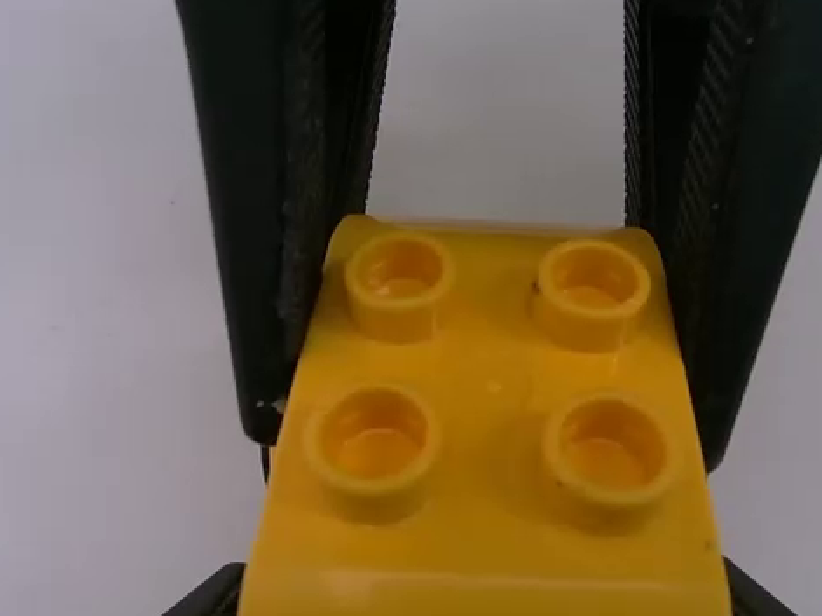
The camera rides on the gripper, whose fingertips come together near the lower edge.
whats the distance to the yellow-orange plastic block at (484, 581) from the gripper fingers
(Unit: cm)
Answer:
4.8
